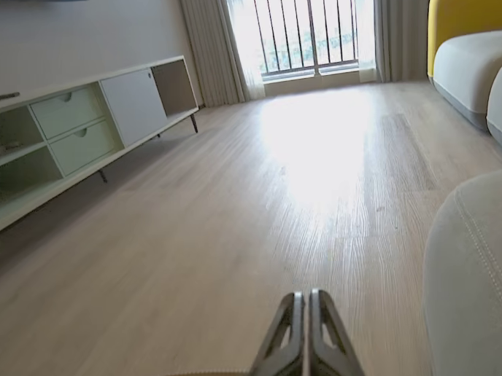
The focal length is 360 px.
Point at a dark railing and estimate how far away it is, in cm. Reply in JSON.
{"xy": [302, 9], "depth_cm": 323.2}
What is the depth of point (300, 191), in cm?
142.2
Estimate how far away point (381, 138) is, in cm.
182.5
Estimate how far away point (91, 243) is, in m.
1.33
